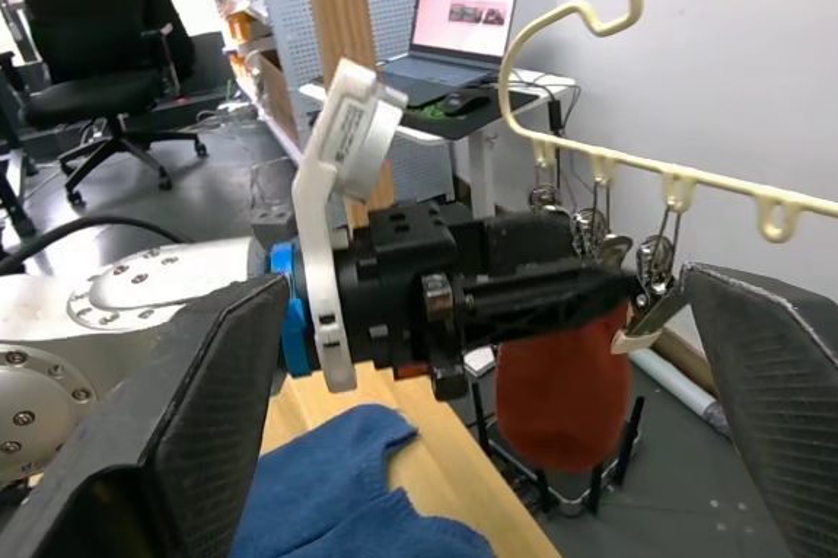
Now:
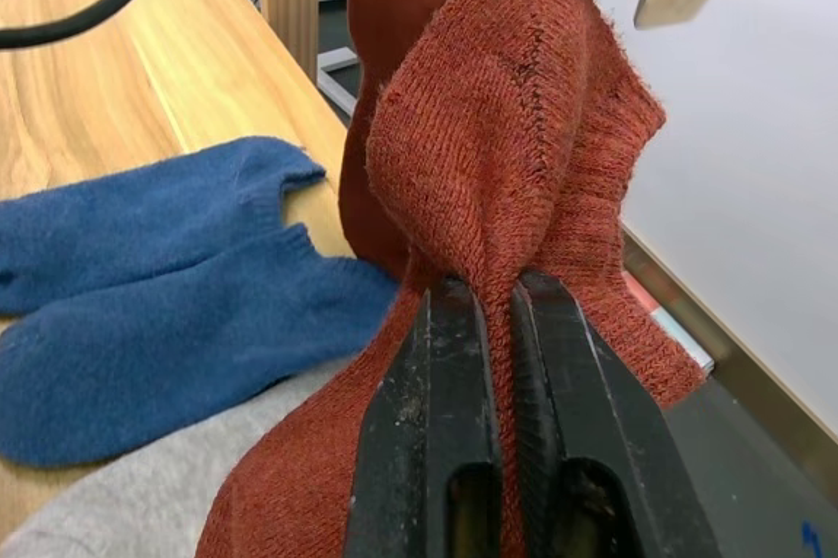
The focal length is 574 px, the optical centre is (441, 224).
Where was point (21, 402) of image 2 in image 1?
out of view
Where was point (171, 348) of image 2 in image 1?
out of view
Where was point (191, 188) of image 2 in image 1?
[315, 459]
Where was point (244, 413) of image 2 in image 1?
out of view
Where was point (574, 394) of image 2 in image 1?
on the gripper
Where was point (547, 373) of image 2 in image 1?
on the gripper
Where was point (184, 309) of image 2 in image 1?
out of view
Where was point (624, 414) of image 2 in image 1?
on the gripper
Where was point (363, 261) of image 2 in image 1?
hidden
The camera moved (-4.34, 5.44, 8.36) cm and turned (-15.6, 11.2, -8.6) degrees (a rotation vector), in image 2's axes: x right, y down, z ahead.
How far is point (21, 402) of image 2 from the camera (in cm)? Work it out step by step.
In image 1: out of view, so can't triangulate
Estimated depth ~ 21.9 cm
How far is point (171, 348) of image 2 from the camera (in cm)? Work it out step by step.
In image 1: out of view, so can't triangulate
Estimated depth ~ 24.7 cm
